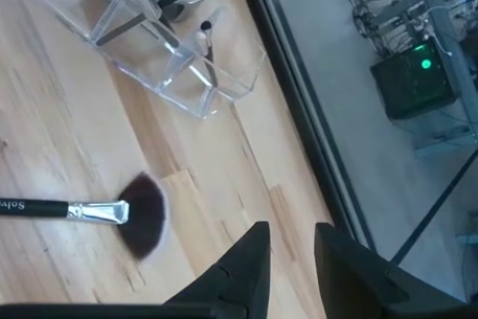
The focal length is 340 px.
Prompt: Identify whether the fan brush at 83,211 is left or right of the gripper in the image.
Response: left

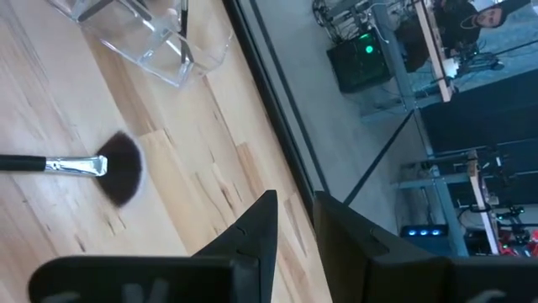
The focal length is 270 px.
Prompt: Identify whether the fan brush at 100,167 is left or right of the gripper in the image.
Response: left

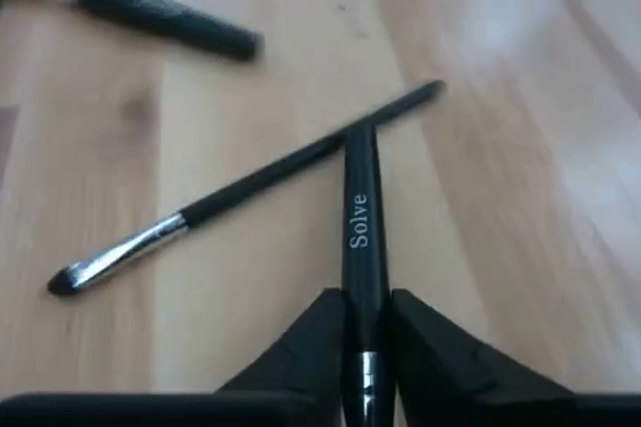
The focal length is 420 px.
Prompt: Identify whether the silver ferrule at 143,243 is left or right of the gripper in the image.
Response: left

